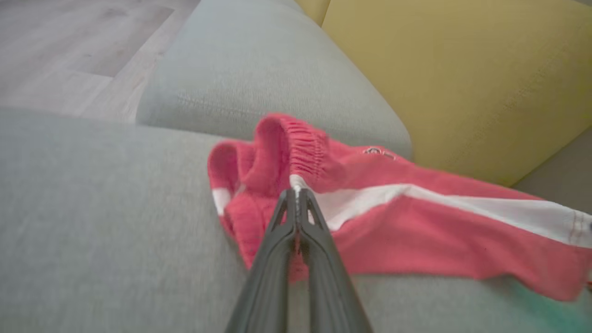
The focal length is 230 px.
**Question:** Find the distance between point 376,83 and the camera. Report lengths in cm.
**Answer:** Approx. 72.6 cm

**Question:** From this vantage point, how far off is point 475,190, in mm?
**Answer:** Approx. 208 mm

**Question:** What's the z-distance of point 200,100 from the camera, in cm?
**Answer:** Approx. 34.5 cm

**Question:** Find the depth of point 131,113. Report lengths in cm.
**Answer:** Approx. 75.8 cm

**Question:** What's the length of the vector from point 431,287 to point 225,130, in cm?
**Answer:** Approx. 33.0 cm

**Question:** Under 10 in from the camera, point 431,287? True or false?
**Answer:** True

